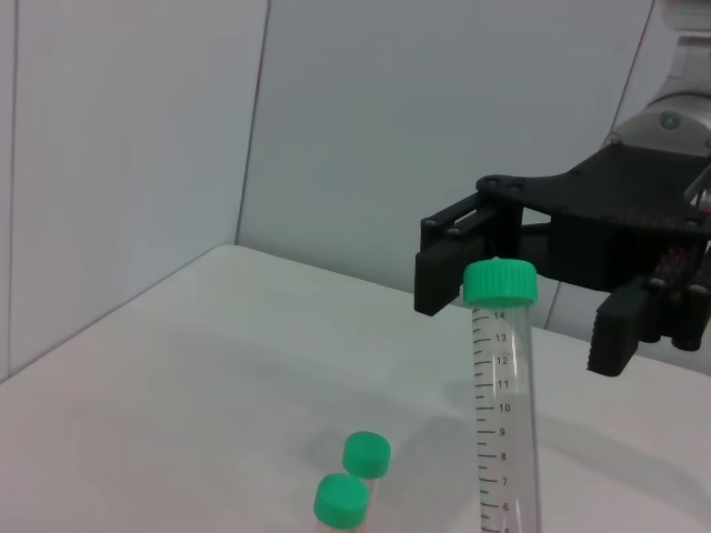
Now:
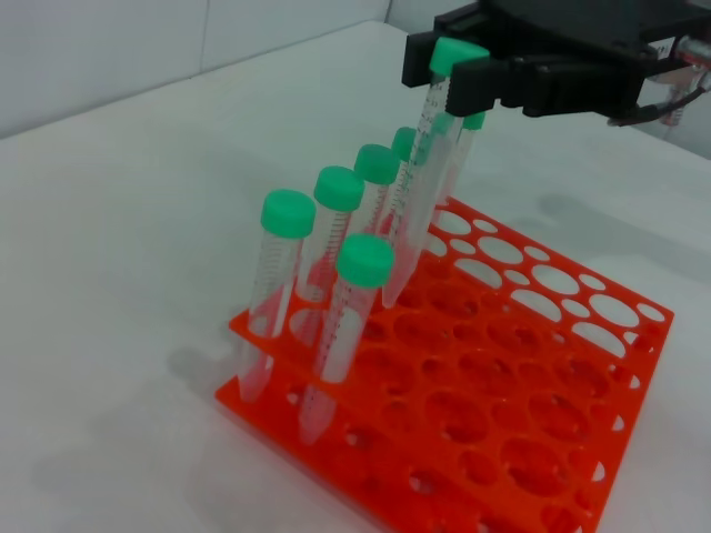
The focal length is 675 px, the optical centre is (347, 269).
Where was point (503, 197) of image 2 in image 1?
[416, 469]
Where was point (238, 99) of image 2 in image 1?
[61, 408]
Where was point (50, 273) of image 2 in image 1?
out of view
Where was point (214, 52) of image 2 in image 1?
[25, 347]
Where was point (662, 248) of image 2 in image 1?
[604, 494]
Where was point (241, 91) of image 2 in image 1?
[65, 393]
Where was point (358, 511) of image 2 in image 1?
out of view
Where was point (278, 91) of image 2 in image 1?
[115, 379]
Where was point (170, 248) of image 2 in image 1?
out of view
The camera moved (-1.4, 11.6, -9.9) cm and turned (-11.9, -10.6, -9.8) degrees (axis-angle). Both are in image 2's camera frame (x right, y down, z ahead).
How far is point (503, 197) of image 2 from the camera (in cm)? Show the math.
In image 1: (416, 469)
Lens distortion: small
With the camera's turn undone = (416, 469) rotated by (11.9, 10.6, 9.8) degrees = (517, 347)
Parallax in y = 347 − 197 = 150 px
Pixels from centre = 347 − 269 = 78 px
Depth = (focal length × move down − pixels from centre × move ahead) / parallax = (675 × 11.6 − 78 × (-9.9)) / 150 = (7830 − (-772.2)) / 150 = 8602.2 / 150 = 57.3 cm
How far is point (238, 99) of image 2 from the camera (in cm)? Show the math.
In image 1: (61, 408)
Lens distortion: small
With the camera's turn undone = (61, 408) rotated by (11.9, 10.6, 9.8) degrees = (195, 226)
Parallax in y = 226 − 99 = 127 px
Pixels from centre = 226 − 269 = -43 px
Depth = (focal length × move down − pixels from centre × move ahead) / parallax = (675 × 11.6 − (-43) × (-9.9)) / 127 = (7830 − 425.7) / 127 = 7404.3 / 127 = 58.3 cm
